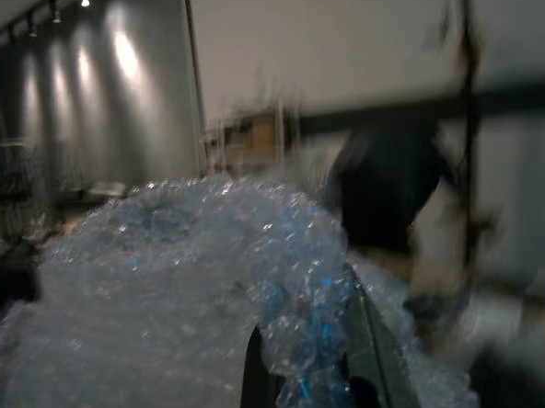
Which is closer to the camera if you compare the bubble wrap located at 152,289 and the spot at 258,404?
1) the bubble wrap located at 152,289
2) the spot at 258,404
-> 2) the spot at 258,404
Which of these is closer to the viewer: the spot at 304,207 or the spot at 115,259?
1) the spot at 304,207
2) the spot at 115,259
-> 1) the spot at 304,207
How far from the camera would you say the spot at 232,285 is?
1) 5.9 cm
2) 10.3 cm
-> 2) 10.3 cm
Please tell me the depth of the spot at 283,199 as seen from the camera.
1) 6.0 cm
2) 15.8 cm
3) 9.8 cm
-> 3) 9.8 cm
